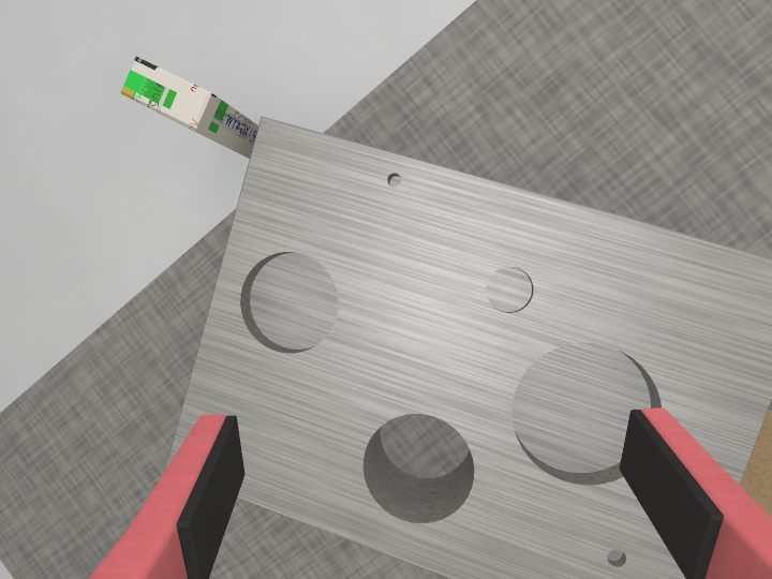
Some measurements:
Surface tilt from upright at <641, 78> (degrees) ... 90°
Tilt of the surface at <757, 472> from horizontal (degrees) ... 0°
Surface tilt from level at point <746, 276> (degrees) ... 0°
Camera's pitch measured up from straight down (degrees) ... 9°
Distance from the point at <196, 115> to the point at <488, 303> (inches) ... 4 inches
